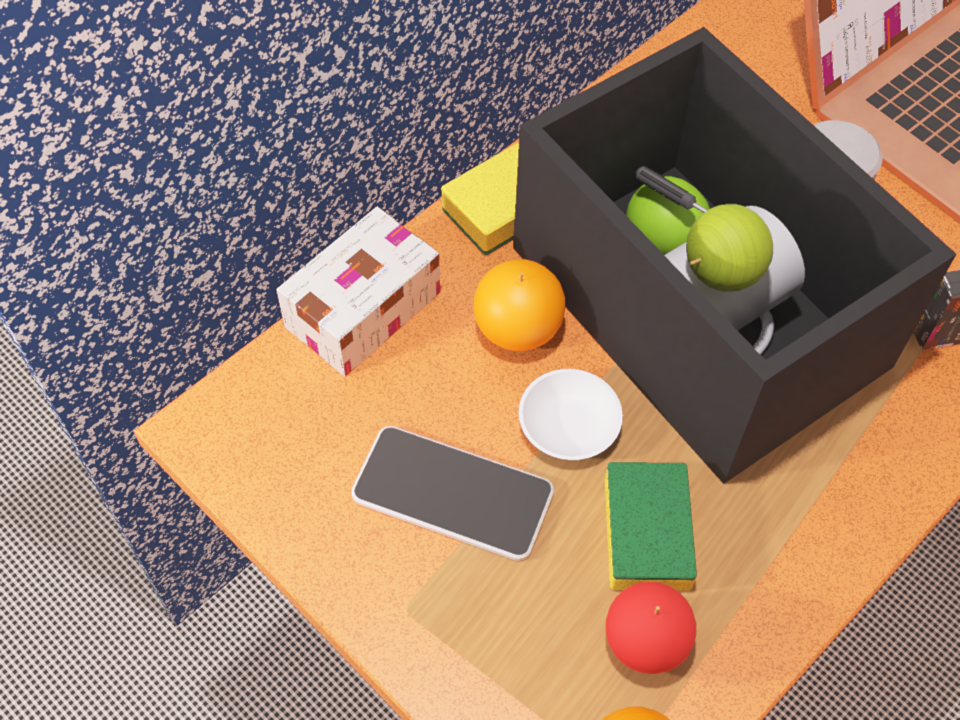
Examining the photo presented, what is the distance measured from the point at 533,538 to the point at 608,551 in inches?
2.43

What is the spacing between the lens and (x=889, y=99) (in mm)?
1278

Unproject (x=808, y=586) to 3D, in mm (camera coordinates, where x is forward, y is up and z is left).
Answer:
(1018, -182, -264)

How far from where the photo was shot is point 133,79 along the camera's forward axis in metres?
1.101

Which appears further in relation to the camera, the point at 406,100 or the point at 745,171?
the point at 406,100

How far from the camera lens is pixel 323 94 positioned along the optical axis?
1.315 metres

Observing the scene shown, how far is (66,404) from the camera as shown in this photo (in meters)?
1.330

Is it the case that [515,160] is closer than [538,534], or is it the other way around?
[538,534]

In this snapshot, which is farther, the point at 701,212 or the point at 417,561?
the point at 701,212

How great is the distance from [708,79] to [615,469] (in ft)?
1.176

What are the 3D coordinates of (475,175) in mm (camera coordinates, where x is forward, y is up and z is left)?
(1191, 173, 4)

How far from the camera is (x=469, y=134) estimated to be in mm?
1590

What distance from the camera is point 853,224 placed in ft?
3.443

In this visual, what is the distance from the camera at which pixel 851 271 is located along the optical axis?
42.70 inches

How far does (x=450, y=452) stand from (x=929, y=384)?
428 millimetres

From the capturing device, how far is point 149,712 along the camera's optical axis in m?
1.816

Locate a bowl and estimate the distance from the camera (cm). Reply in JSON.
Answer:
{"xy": [570, 414], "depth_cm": 109.3}

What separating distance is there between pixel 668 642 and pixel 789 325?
34.9 centimetres

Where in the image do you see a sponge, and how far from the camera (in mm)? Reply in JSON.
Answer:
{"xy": [649, 524], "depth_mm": 1013}
